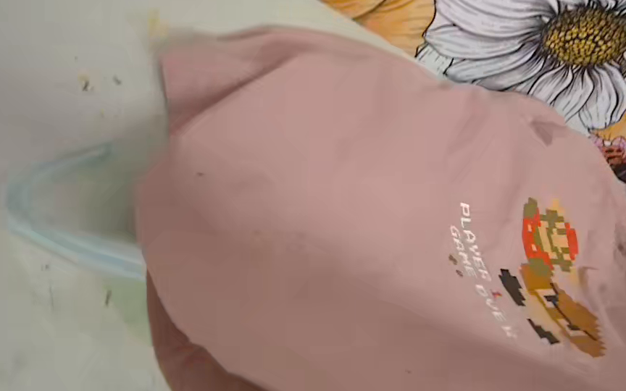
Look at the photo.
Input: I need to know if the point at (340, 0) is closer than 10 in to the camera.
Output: no
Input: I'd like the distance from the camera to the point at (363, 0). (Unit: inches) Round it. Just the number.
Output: 20
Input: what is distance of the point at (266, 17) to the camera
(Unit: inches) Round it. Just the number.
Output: 18
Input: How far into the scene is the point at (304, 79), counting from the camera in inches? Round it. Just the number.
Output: 15
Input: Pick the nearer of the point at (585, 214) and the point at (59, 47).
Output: point at (59, 47)
